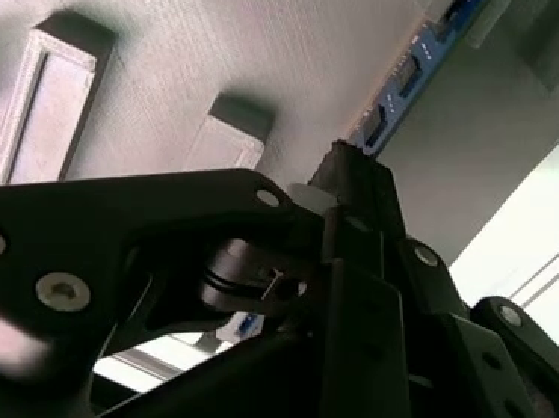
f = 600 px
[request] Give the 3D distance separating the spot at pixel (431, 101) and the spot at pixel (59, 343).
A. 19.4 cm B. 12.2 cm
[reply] B. 12.2 cm
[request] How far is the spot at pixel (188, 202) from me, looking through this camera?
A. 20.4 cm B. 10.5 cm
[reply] B. 10.5 cm
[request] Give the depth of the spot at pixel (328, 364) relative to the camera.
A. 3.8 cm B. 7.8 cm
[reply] B. 7.8 cm
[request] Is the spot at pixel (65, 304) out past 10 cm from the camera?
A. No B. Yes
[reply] A. No
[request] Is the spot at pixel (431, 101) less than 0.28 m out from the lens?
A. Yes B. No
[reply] A. Yes
